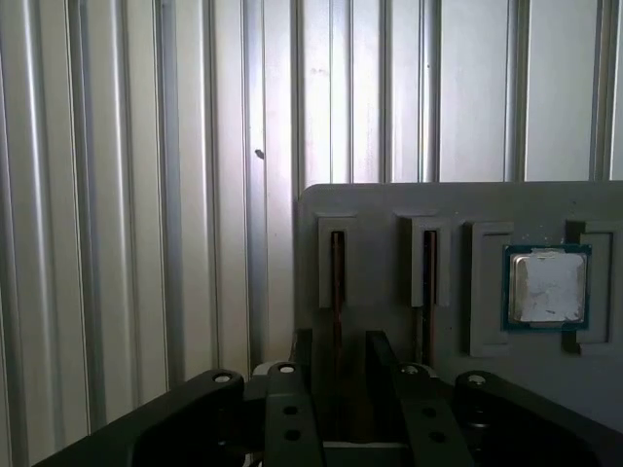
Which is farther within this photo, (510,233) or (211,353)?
(211,353)

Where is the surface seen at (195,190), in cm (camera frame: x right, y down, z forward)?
(-5.4, -2.2, 17.7)

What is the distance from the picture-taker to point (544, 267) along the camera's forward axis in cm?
15.8

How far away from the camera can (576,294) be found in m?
0.159

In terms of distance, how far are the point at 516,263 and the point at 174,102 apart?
165mm

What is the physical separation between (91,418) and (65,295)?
0.203ft

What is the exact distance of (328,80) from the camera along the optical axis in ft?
0.568

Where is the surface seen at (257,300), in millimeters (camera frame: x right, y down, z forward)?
(-26, 29, 181)

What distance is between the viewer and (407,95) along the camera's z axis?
0.173 meters

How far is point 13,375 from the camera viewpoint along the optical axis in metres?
0.185

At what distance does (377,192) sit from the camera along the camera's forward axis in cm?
16.8

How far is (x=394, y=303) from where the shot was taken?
170 millimetres

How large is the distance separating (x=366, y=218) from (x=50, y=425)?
183mm

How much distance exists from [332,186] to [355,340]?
0.069 meters

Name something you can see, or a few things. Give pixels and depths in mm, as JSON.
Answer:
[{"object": "processor", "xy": [546, 285], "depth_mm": 159}, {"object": "ram", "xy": [336, 277], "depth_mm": 154}]

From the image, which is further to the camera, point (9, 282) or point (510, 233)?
point (9, 282)

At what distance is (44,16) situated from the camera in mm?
173
